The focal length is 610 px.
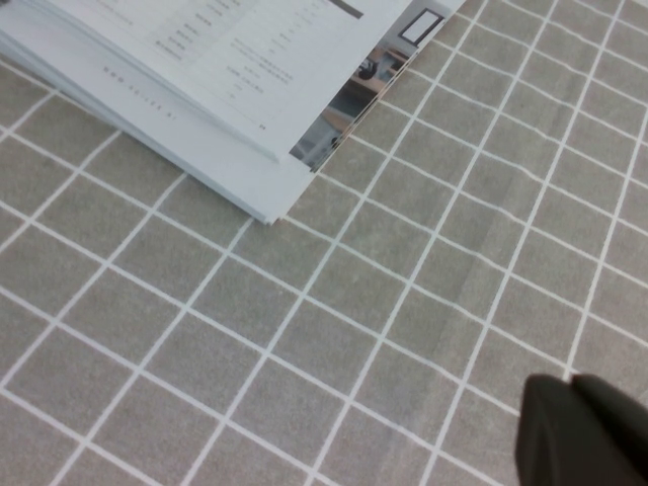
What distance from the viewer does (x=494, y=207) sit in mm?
384

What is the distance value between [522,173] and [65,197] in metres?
0.28

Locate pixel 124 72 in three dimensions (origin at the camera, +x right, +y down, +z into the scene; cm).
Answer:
(-11.6, -10.8, 36.4)

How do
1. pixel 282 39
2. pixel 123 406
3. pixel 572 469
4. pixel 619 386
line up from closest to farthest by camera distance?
pixel 572 469, pixel 123 406, pixel 619 386, pixel 282 39

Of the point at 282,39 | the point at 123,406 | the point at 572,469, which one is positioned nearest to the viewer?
the point at 572,469

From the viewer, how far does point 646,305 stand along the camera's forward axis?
369mm

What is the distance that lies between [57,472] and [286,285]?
13.9 centimetres

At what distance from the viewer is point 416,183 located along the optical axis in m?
0.38

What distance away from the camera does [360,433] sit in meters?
0.30

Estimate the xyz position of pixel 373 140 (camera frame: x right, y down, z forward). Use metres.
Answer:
(0.033, -0.074, 0.393)

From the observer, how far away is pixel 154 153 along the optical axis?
35.7 centimetres

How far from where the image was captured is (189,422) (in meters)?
0.29

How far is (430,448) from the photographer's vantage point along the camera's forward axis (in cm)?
30.6

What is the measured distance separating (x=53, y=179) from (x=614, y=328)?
1.072ft

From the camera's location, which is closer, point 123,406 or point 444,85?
point 123,406

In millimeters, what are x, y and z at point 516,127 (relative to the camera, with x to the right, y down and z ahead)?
(133, -88, 420)

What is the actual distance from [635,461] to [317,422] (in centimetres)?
22.6

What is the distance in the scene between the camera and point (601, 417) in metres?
0.10

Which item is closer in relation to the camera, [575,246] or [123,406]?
[123,406]

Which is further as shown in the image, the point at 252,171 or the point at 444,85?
the point at 444,85

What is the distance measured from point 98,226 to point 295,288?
4.33 inches

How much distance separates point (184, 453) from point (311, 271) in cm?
11.4

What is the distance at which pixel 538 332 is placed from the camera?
1.139ft
